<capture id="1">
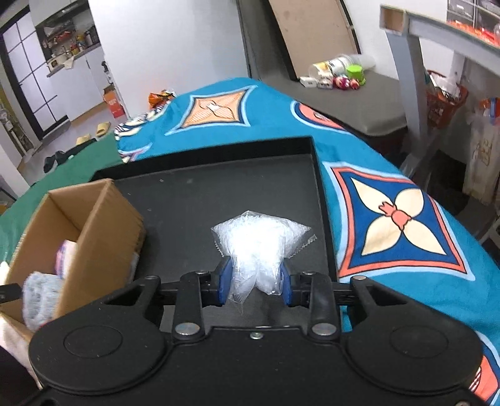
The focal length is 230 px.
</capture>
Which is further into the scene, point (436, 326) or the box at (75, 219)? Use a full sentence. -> Between point (436, 326) and the box at (75, 219), the more distant from the lens is the box at (75, 219).
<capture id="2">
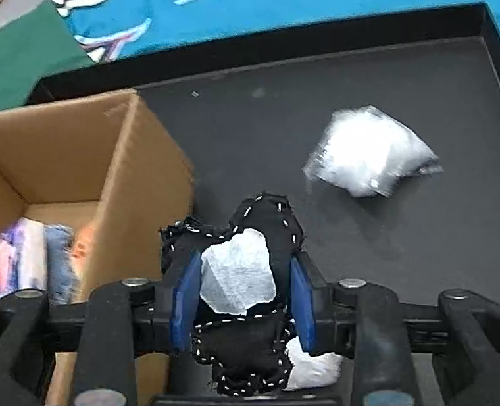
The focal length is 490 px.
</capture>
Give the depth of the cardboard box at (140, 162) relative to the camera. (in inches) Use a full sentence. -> Relative to the camera, the cardboard box at (140, 162) sits at a depth of 10.1 in.
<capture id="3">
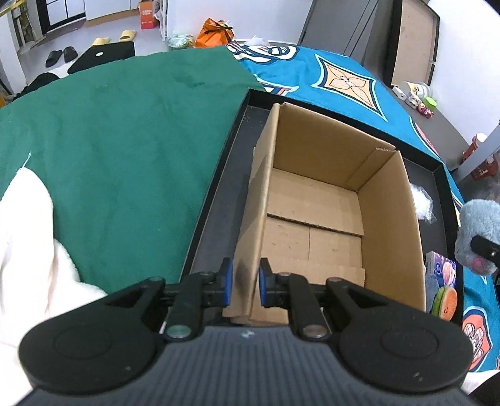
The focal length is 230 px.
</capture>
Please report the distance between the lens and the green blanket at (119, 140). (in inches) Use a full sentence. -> The distance from the camera to the green blanket at (119, 140) is 11.3 in.
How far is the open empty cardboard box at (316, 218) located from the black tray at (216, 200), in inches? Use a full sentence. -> A string stretched from the open empty cardboard box at (316, 218) to the black tray at (216, 200) would measure 4.5 in.
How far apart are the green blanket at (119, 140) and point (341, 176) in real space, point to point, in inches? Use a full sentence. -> The direct distance between the green blanket at (119, 140) and point (341, 176) works out to 12.0 in.
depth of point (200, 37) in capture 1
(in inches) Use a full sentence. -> The camera is separated from point (200, 37) in capture 1 by 47.2 in.
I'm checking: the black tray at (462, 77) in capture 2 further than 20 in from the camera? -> No.
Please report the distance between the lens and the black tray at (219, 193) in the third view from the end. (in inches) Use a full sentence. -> The z-distance from the camera to the black tray at (219, 193) in the third view from the end is 12.5 in.
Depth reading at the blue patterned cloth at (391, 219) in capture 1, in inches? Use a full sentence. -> The estimated depth of the blue patterned cloth at (391, 219) in capture 1 from the camera is 9.8 in.
